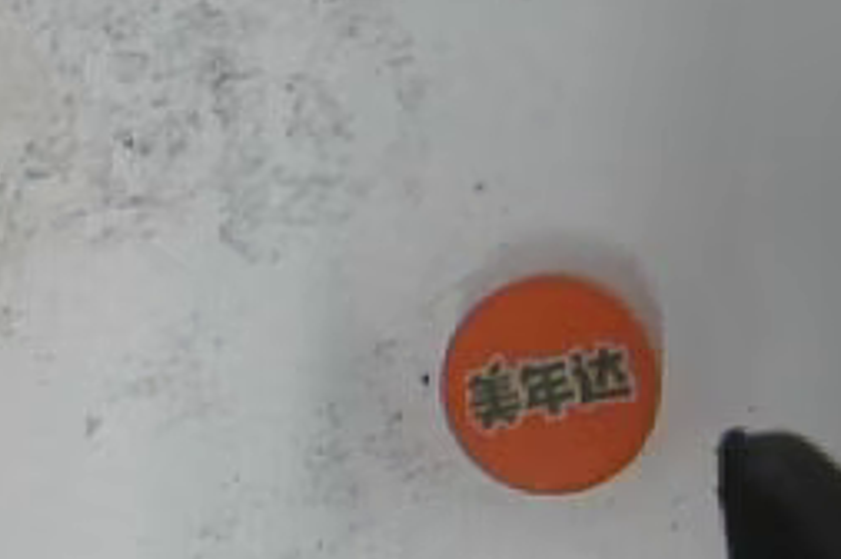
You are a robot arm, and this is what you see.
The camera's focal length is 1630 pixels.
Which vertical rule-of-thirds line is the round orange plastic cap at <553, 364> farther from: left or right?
left

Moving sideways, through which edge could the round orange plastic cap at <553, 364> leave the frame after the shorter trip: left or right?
right

